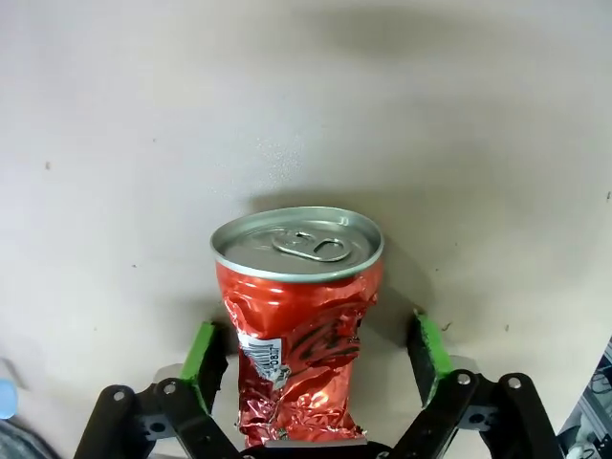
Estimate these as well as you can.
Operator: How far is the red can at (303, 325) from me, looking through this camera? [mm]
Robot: 100 mm or so.
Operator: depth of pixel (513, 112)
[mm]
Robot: Depth: 115 mm.
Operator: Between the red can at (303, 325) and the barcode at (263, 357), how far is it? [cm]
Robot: 1.8 cm
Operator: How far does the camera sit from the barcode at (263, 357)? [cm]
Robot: 10.4 cm, roughly.
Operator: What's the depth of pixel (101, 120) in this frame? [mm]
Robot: That's 120 mm.
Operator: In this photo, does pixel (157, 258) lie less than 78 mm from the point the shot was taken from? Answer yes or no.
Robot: no
